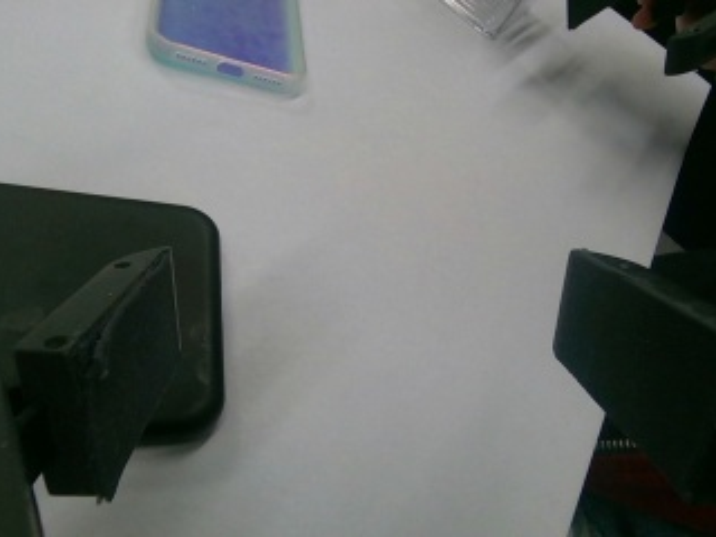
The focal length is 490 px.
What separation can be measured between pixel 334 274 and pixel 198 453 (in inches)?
3.23

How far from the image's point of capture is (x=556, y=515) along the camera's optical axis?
17.4 centimetres

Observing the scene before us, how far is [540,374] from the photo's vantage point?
0.207 meters

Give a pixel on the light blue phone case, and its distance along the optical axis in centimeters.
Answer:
(229,36), 23.4 centimeters

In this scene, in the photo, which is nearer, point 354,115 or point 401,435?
point 401,435

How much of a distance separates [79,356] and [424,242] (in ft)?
0.564

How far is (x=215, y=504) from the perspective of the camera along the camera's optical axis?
0.423 feet

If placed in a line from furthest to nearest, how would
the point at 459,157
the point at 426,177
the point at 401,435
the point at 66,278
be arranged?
the point at 459,157 → the point at 426,177 → the point at 401,435 → the point at 66,278

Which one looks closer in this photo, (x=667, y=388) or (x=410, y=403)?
(x=667, y=388)

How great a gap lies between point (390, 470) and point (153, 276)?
0.349 feet

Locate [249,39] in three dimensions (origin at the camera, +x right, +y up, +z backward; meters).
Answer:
(-0.055, 0.115, -0.239)

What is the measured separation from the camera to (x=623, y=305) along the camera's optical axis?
0.089m

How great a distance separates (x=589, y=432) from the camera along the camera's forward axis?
201mm

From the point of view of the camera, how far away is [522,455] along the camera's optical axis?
0.181 metres

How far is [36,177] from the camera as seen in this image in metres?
0.155

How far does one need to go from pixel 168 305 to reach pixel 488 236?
18.0 centimetres

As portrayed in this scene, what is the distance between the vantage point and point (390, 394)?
171mm

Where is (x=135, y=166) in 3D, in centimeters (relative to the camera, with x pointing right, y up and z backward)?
(-8.3, 3.8, -17.4)
